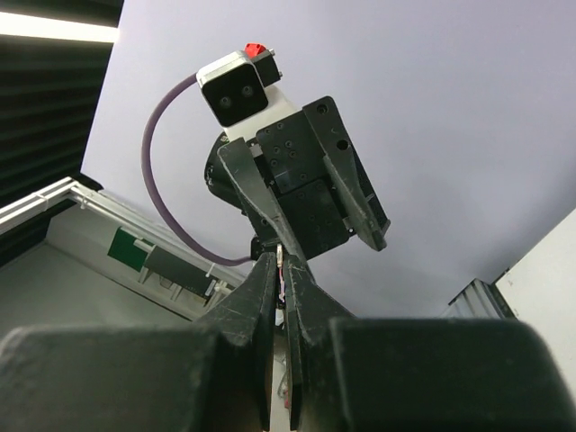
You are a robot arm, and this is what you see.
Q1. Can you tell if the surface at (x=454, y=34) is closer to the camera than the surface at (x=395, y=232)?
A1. Yes

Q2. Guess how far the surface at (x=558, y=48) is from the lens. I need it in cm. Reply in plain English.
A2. From the lens, the surface at (x=558, y=48) is about 58.6 centimeters away.

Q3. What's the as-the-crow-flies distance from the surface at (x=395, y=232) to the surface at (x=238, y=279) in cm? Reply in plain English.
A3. A string stretched from the surface at (x=395, y=232) to the surface at (x=238, y=279) would measure 37.6 centimeters.

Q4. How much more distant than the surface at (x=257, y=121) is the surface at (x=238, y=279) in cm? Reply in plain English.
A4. Seen from the camera, the surface at (x=238, y=279) lies further off than the surface at (x=257, y=121) by about 55.8 centimeters.

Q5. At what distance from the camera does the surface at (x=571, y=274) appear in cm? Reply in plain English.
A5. The camera sees the surface at (x=571, y=274) at a depth of 59.0 centimeters.

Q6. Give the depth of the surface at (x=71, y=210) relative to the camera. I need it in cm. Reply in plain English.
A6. Measured from the camera, the surface at (x=71, y=210) is 293.6 centimeters away.

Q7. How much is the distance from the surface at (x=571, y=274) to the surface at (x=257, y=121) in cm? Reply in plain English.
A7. In the real scene, the surface at (x=571, y=274) and the surface at (x=257, y=121) are separated by 61.6 centimeters, point to point.

